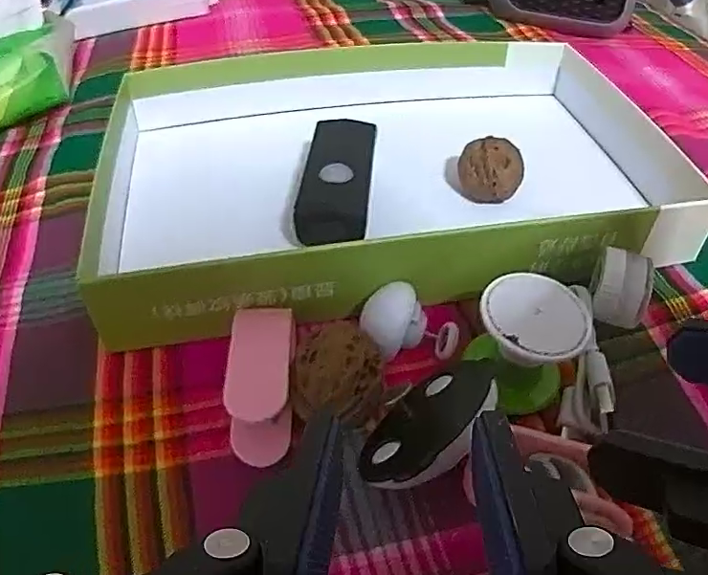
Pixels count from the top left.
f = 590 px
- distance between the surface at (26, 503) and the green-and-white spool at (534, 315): 166 mm
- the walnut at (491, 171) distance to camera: 236 mm
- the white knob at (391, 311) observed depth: 180 mm
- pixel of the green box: (264, 298)
